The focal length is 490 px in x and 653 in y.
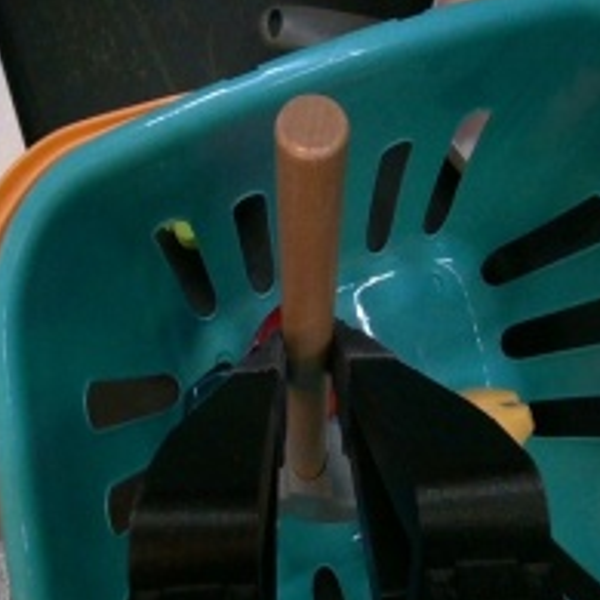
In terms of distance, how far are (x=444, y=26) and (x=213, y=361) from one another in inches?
6.56

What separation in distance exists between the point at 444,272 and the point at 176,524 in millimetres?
224

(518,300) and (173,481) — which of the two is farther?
(518,300)

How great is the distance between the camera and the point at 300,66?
0.147 metres

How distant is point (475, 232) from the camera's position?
25.8 centimetres

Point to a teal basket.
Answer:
(549, 364)

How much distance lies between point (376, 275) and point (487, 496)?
19.8 centimetres

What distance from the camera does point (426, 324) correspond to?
265 millimetres

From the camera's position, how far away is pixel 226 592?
71 millimetres

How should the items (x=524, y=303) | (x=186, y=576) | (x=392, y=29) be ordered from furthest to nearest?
(x=524, y=303)
(x=392, y=29)
(x=186, y=576)

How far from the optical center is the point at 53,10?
28.2cm

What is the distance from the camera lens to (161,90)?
0.911 ft

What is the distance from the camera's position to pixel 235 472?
3.07 inches

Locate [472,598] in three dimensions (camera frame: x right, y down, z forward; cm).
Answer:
(2.5, 3.2, 7.0)

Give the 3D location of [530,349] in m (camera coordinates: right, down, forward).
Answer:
(0.121, 0.019, 0.257)

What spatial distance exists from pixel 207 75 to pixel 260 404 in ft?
0.723

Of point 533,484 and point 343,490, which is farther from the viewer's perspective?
point 343,490

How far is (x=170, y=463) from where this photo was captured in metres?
0.079
